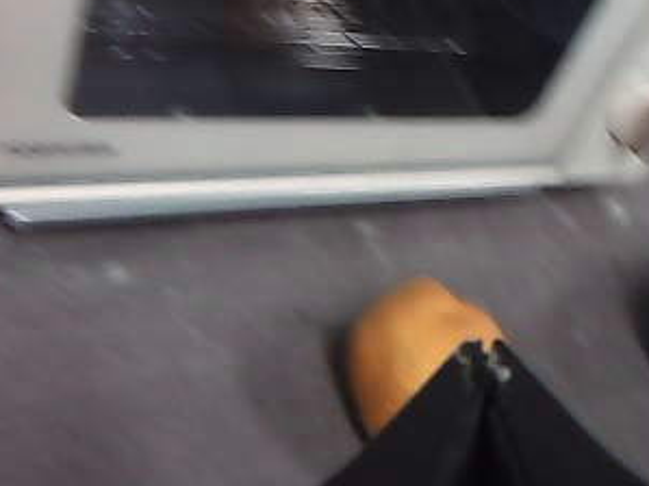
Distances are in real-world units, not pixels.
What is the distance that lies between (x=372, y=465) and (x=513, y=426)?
0.016 meters

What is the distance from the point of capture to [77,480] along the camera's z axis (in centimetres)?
37.5

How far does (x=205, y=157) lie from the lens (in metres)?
0.433

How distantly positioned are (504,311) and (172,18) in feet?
0.722

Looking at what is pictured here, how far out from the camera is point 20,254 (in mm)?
434

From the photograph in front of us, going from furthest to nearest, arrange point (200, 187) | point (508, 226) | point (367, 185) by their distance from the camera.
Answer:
point (508, 226) > point (367, 185) > point (200, 187)

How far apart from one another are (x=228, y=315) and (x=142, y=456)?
7.7 centimetres

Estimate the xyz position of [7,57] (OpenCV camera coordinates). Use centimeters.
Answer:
(-10.9, -6.5, 36.3)

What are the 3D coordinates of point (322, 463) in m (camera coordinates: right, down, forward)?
(0.000, 0.087, 0.404)

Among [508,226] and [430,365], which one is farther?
[508,226]

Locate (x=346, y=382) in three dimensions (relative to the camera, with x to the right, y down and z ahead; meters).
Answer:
(0.010, 0.060, 0.433)

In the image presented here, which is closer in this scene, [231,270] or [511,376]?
[511,376]

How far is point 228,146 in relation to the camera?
0.432 metres

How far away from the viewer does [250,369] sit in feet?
1.394

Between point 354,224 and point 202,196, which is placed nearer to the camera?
point 202,196

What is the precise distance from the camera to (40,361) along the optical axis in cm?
40.3

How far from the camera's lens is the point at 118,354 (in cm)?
41.4

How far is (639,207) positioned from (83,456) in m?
0.353

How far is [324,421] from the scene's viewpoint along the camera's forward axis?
41.7 centimetres

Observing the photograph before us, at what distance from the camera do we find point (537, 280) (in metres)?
0.509

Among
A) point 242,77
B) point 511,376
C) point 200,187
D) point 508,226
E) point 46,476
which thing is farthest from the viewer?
point 508,226

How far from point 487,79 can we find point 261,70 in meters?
0.111

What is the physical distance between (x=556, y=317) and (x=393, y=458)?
414 millimetres
